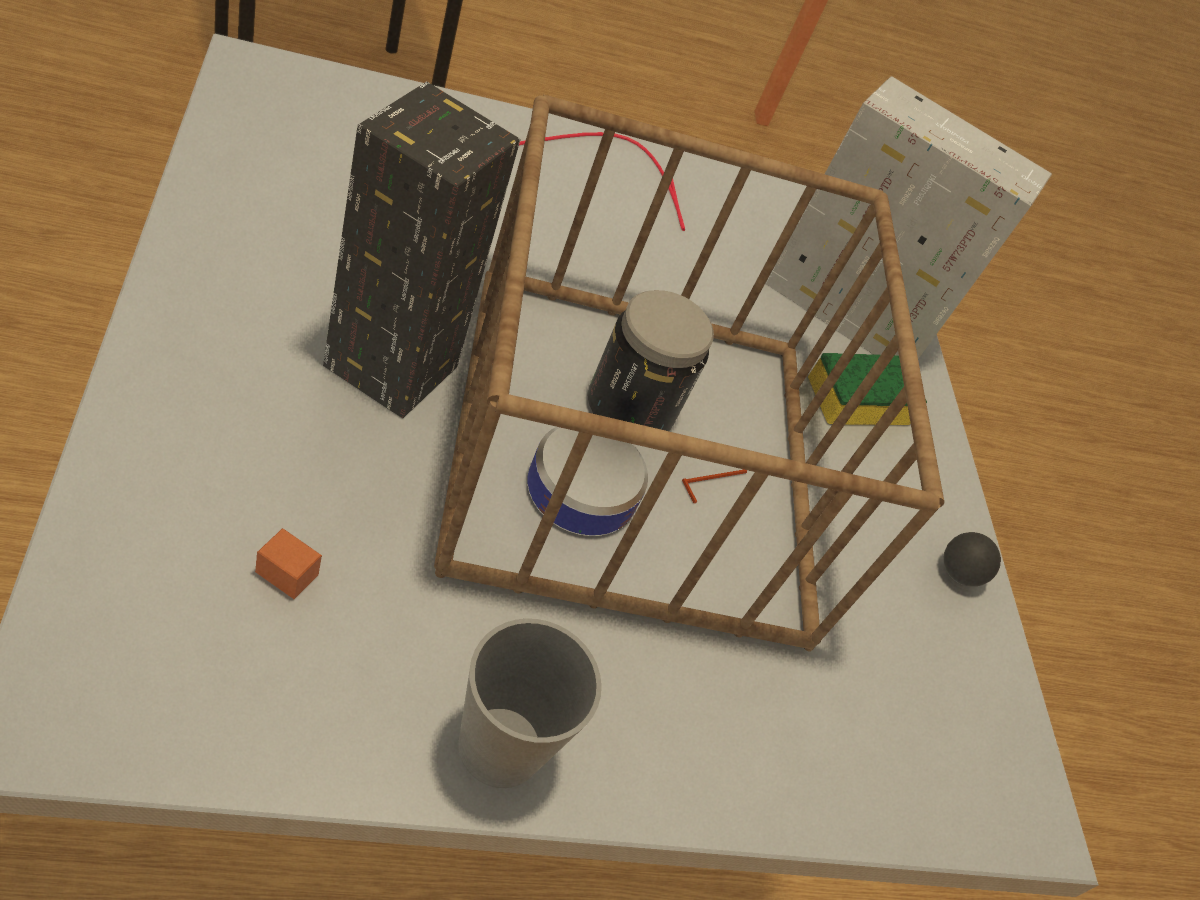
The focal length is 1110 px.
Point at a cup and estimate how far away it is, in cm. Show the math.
Pixel: (526, 698)
Opposite edges: (459, 752), (579, 639)
Span in the image = √((579 - 459)² + (752 - 639)²) = 165 px
Real span ≈ 10.0 cm
Distance from the camera = focal length × real span / span in the image = 1110 × 10.0 / 165 = 67.3 cm
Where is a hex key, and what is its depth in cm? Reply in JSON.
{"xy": [708, 477], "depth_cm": 87.5}
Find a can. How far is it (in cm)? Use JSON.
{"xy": [594, 484], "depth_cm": 79.7}
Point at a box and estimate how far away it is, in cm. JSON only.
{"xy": [932, 209], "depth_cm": 92.0}
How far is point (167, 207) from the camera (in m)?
0.894
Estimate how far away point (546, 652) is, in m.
0.661
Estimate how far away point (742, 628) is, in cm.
78.4
